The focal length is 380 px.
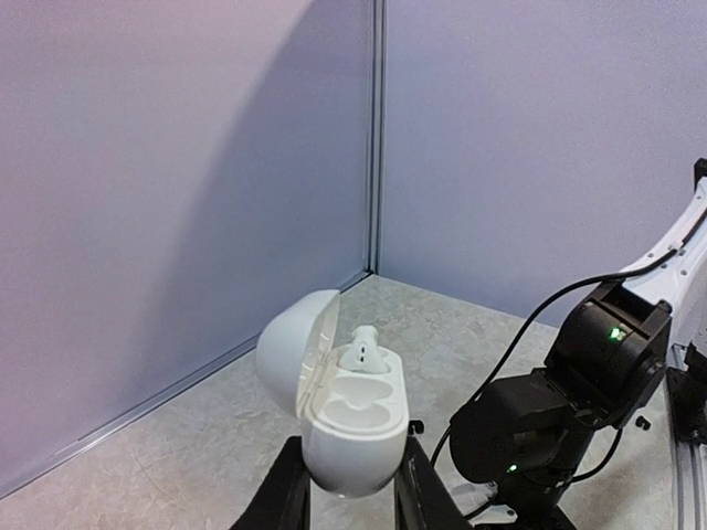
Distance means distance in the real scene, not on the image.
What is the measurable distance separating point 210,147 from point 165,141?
0.08m

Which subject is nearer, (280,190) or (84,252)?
(84,252)

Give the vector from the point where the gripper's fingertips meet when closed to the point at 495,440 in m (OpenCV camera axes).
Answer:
(0.089, 0.058, 0.109)

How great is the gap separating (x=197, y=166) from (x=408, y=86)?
20.67 inches

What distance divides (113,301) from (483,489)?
491 millimetres

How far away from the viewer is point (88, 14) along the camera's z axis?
0.31m

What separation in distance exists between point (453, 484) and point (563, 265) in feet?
1.75

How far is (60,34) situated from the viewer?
28.8cm

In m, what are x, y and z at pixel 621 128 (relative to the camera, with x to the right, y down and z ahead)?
(0.519, -0.251, 0.561)

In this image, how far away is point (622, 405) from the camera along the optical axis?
7.56 inches

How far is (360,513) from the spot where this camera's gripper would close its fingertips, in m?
0.35

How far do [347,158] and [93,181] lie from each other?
0.55 metres

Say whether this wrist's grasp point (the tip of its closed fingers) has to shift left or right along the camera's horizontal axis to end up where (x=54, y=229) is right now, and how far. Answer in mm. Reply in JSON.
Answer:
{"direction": "left", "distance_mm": 354}

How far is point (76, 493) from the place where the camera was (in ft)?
1.05

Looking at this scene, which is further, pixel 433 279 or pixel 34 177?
pixel 433 279

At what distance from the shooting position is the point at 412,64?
769mm

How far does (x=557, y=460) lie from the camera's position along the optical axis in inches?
8.85

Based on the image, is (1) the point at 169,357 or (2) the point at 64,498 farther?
(1) the point at 169,357

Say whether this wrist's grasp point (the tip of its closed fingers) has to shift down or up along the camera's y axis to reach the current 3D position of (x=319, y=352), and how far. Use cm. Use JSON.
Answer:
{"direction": "up", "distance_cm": 3.0}

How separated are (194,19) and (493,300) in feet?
2.69

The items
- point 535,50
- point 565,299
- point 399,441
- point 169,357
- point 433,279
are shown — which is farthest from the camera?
point 433,279

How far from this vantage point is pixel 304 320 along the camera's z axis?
0.09 m

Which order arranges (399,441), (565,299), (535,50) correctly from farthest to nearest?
1. (565,299)
2. (535,50)
3. (399,441)

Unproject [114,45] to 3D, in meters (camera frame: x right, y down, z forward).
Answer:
(-0.293, -0.265, 0.350)

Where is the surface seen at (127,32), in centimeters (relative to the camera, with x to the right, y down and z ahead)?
(-28.2, -28.7, 35.7)

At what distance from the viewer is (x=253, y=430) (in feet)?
1.53

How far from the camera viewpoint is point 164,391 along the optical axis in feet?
1.72
